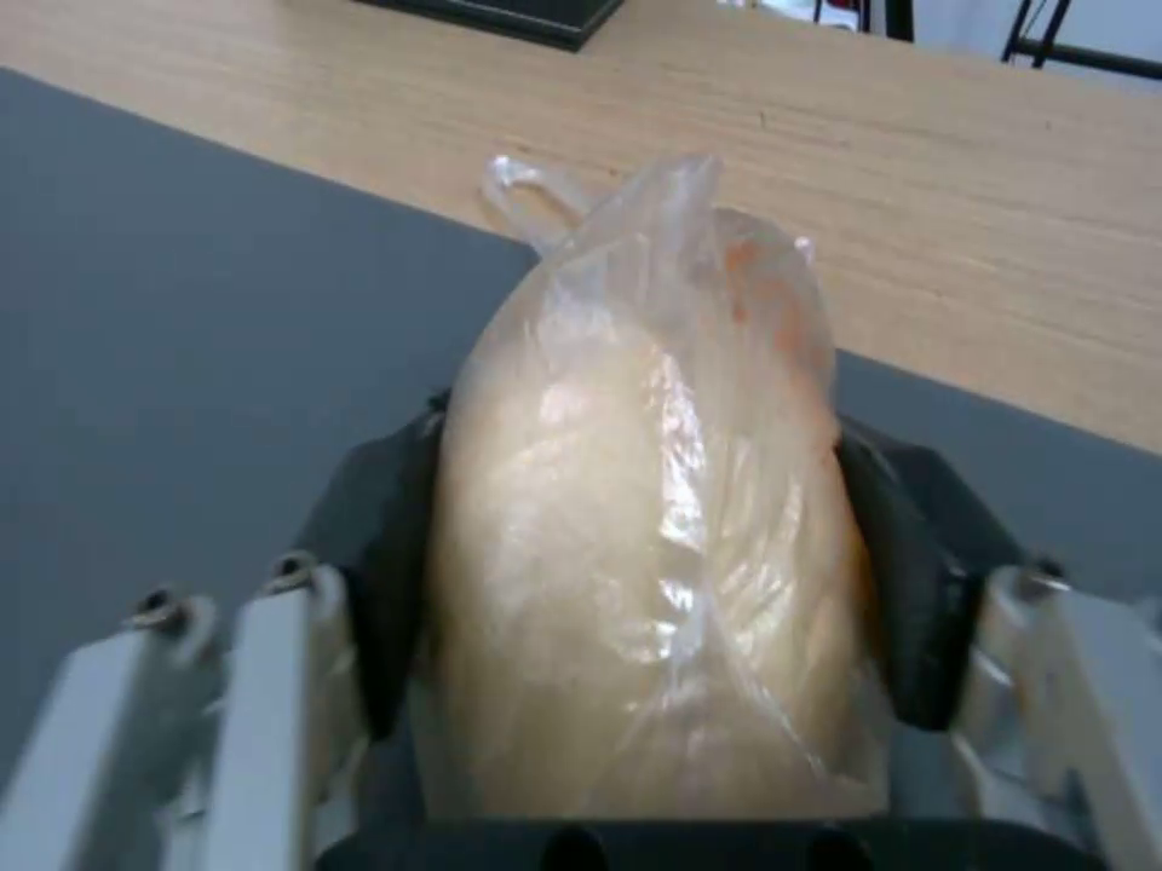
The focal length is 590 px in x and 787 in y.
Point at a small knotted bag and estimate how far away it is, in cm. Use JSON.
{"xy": [643, 509], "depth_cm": 8.9}
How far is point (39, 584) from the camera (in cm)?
11.6
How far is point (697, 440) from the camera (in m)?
0.091
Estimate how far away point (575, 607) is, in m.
0.087
